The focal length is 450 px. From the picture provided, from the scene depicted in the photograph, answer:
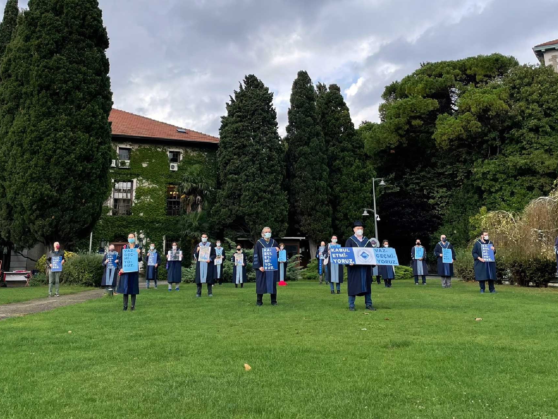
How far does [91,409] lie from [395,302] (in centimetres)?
983

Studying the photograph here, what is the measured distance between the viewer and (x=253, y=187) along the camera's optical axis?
33.1 m

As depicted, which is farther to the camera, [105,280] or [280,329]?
[105,280]

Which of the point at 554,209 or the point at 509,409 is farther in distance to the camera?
the point at 554,209

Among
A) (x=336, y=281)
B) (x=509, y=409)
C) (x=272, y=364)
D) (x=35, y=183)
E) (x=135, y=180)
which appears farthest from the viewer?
(x=135, y=180)

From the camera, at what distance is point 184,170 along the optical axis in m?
36.7

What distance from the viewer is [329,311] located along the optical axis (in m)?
10.2

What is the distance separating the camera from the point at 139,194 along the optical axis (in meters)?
35.5

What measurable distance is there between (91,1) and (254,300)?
22.6 metres

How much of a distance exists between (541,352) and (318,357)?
2.85 metres

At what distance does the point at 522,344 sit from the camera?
621cm

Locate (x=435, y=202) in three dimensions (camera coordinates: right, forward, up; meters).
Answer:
(13.57, 38.73, 0.64)

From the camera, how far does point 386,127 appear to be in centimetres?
3899

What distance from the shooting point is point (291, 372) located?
498cm

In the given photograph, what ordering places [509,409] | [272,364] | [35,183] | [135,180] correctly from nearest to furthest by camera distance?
[509,409]
[272,364]
[35,183]
[135,180]

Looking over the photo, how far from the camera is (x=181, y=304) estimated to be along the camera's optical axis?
12433 millimetres

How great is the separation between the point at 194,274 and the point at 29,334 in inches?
719

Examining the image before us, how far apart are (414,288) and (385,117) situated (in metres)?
24.9

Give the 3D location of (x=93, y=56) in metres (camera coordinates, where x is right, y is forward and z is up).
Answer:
(-10.74, 25.82, 8.86)

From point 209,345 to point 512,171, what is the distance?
32.9m

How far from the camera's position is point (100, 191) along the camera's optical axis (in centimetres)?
2554

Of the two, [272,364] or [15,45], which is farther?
[15,45]

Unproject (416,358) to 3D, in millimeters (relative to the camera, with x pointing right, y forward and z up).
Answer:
(1692, 5471, -1822)
